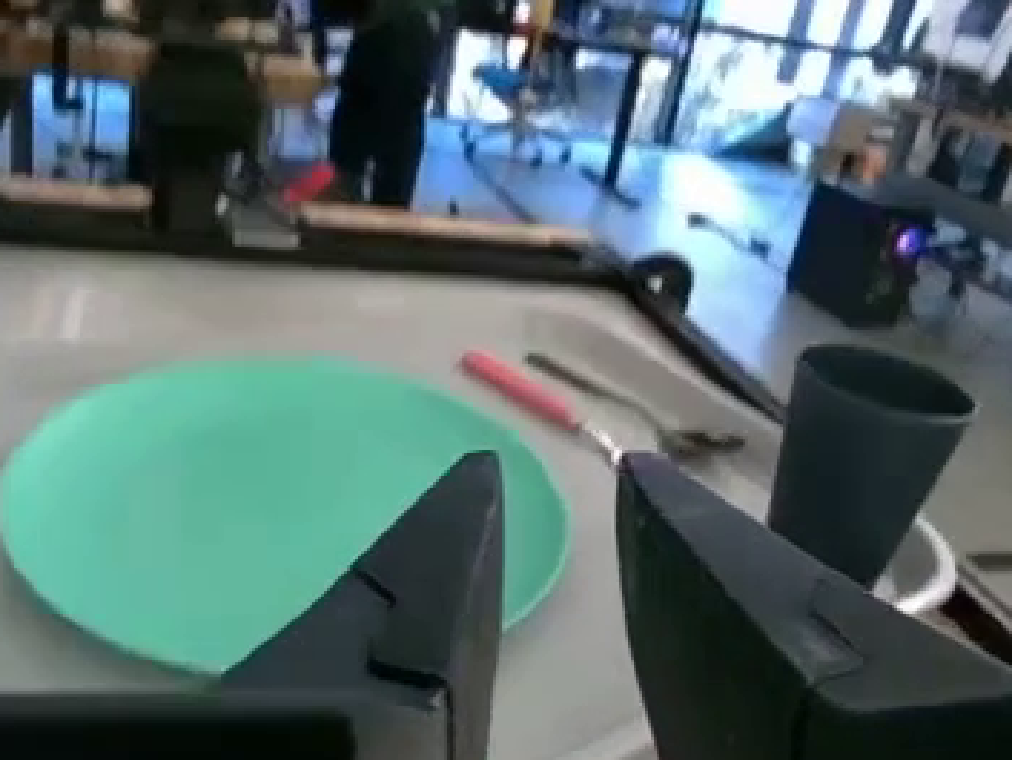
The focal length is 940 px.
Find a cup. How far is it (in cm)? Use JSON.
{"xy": [864, 457], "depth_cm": 39.7}
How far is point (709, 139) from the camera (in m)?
5.241
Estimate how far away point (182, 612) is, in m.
0.388
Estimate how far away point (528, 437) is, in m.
0.587
